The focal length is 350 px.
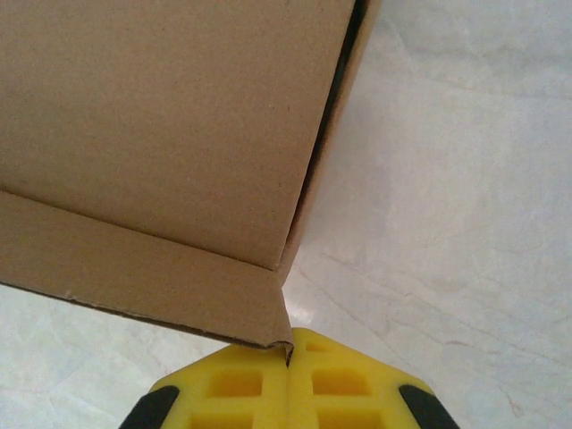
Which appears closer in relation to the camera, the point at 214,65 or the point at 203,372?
the point at 203,372

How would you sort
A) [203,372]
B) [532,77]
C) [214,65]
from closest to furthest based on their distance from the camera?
[203,372] → [214,65] → [532,77]

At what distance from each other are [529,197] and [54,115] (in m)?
0.197

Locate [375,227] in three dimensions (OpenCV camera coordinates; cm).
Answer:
(4.7, 0.6, 17.7)

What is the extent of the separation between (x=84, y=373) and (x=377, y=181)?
22.0 cm

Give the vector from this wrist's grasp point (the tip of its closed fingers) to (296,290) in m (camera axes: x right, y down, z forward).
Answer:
(0.006, 0.005, 0.098)

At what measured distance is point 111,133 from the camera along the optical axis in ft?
0.370

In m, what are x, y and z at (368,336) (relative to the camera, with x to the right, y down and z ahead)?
(0.047, 0.066, 0.191)

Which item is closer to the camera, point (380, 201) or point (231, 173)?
point (231, 173)

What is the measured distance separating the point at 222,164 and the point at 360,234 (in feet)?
0.304

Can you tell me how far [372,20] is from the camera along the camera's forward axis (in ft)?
0.492

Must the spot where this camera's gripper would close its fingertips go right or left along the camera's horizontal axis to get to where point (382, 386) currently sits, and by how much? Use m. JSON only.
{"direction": "right", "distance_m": 0.017}

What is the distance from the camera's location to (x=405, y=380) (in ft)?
0.213

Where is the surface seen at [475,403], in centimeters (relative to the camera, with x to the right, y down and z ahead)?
(10.6, 10.3, 19.1)

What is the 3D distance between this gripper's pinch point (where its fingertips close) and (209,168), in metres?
0.059

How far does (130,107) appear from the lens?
0.110m

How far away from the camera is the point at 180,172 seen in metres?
0.114

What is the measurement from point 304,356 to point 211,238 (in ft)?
0.183

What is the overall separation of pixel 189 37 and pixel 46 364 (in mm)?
236

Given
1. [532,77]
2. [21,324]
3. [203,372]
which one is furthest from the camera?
[21,324]

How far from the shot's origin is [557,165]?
0.516ft

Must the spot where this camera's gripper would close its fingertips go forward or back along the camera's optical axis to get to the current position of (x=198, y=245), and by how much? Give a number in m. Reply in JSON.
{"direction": "forward", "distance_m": 0.025}

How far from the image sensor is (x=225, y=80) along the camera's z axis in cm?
10.6

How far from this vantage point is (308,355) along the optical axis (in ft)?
0.247

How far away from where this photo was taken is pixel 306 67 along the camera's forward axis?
0.339 feet

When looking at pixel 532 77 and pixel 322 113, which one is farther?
pixel 532 77
